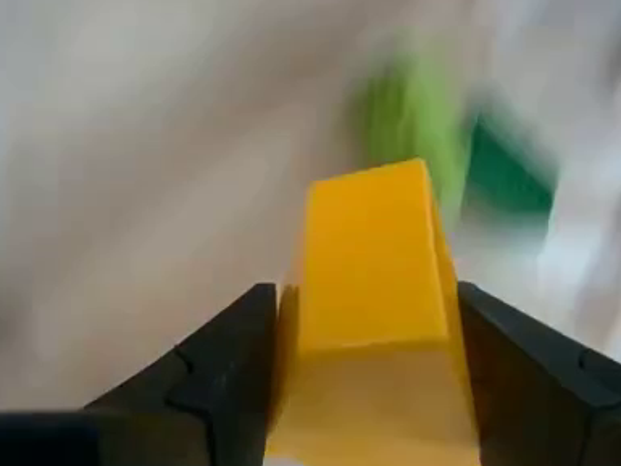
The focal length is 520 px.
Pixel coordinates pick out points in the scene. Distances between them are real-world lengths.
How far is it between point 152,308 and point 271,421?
8.0cm

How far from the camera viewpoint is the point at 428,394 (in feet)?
0.272

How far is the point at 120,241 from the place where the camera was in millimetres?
158

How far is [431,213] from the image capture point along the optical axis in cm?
9.1

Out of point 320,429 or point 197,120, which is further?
point 197,120

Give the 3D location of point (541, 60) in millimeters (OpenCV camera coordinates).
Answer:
(135, -101, 299)

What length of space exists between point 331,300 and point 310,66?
0.473 feet

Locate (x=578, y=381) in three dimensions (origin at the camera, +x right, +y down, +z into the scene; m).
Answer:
(0.034, 0.019, 0.065)

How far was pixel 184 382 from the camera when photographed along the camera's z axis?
66 millimetres

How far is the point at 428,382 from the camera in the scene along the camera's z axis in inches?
3.17

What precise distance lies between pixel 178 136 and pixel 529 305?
0.195 metres

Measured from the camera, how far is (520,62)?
0.942 ft

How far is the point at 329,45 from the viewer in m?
0.212

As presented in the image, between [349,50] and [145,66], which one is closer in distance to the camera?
[145,66]

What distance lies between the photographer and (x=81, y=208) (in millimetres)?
153

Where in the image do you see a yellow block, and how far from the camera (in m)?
(373, 318), 0.079 m

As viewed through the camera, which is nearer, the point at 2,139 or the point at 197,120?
the point at 2,139

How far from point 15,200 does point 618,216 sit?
33.4 centimetres
